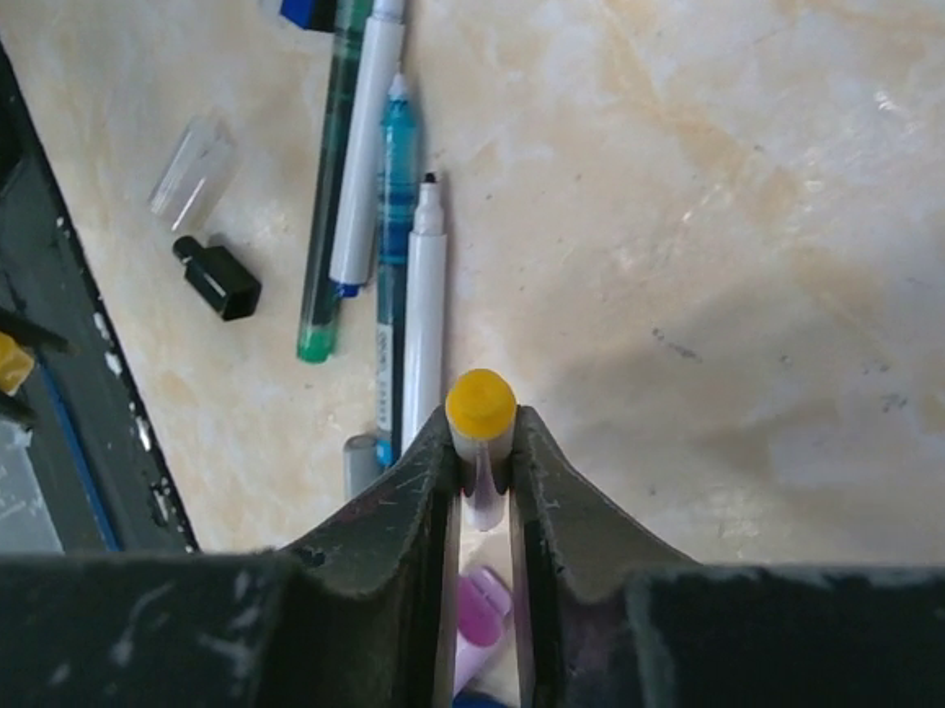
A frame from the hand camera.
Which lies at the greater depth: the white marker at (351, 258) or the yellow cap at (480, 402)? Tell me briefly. The white marker.
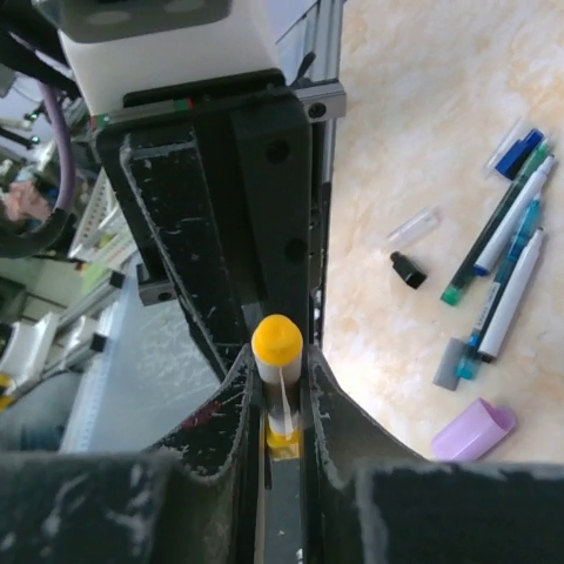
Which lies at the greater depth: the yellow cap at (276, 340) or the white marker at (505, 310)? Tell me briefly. The white marker.
